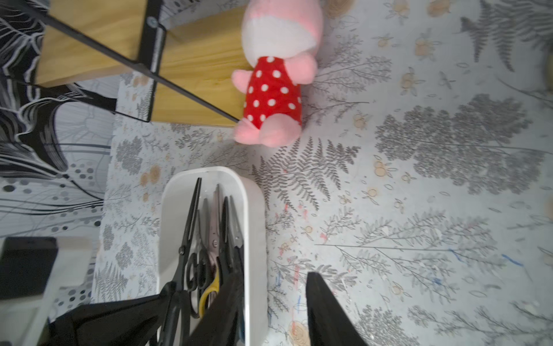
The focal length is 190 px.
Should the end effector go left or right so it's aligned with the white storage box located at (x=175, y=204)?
left
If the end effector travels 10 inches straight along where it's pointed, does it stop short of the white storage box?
Nope.
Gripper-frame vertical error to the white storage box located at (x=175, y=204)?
Down: 3.8 inches.
